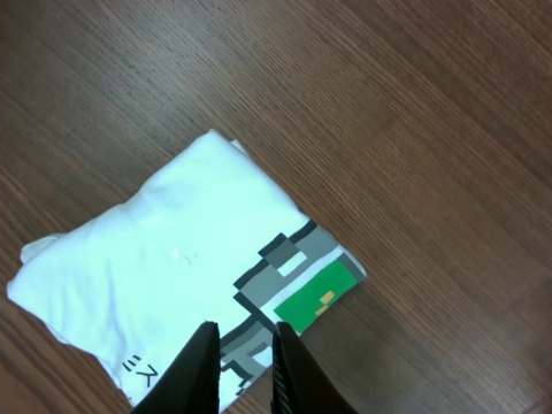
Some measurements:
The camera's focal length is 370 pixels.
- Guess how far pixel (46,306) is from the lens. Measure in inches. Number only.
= 9.0
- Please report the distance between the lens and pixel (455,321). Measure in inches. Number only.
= 11.2
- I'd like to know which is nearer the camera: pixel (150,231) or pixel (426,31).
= pixel (150,231)
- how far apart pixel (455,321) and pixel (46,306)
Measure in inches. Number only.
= 11.3
